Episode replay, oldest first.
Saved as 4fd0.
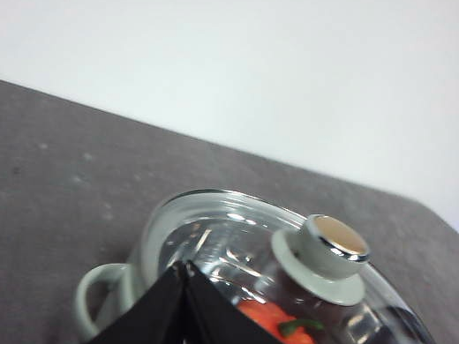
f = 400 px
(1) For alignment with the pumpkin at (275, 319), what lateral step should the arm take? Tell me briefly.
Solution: About 73 mm to the right, I think.
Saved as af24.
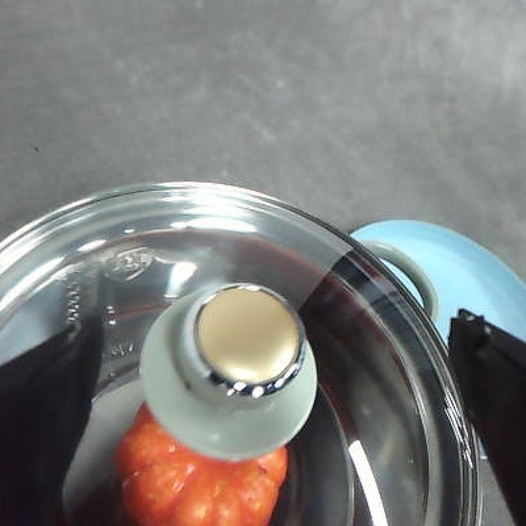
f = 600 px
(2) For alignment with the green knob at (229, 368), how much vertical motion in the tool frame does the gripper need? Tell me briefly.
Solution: That's 53 mm down, gripper frame.
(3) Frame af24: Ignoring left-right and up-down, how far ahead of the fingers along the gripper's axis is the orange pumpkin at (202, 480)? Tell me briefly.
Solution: Looks like 79 mm.
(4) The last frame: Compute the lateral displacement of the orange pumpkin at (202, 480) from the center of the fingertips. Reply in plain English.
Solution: 32 mm to the left to line up with the orange pumpkin at (202, 480).
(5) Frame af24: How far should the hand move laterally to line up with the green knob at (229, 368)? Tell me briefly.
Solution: That's 17 mm to the left.
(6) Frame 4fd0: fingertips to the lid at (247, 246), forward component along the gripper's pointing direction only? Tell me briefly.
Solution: The lid at (247, 246) is 222 mm ahead.
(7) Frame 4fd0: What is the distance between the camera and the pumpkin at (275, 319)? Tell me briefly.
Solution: The pumpkin at (275, 319) sits about 319 mm away.
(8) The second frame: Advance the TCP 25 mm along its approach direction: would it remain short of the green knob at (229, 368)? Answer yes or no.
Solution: yes
